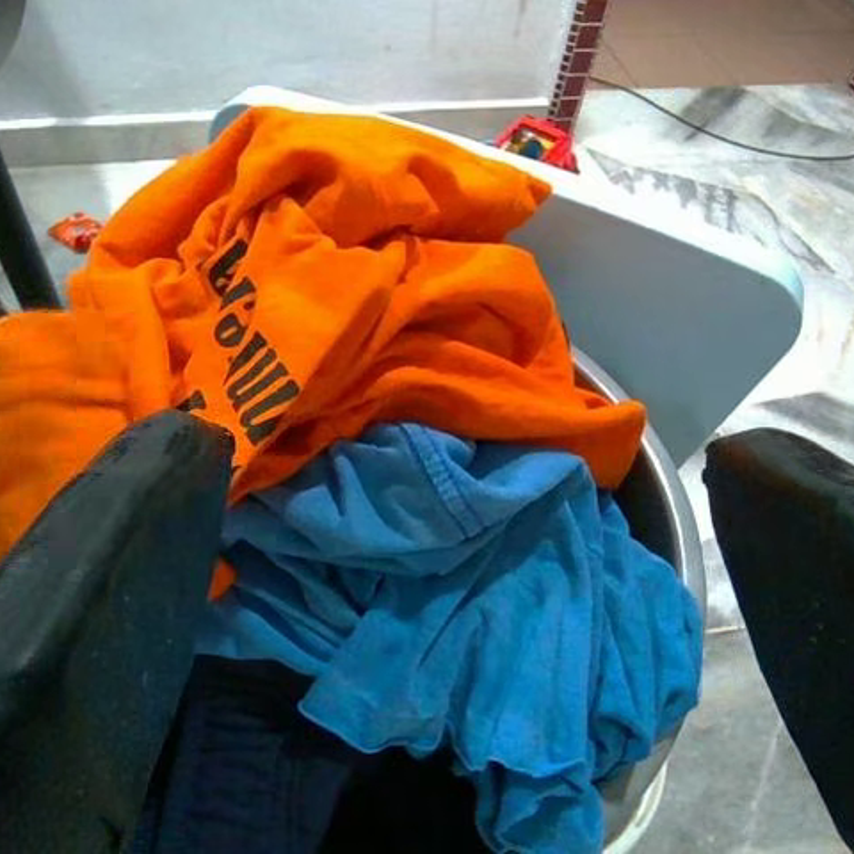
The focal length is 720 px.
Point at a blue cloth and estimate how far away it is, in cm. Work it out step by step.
Position in the image: (472, 604)
Opposite edges: (367, 749), (566, 454)
Size in pixels = √((566 - 367)² + (749 - 454)²) = 356 px
Real size ≈ 12.1 cm
Depth = focal length × real size / size in pixels = 720 × 12.1 / 356 = 24.5 cm
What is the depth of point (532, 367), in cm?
28.7
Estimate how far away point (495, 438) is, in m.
0.263
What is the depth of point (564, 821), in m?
0.244
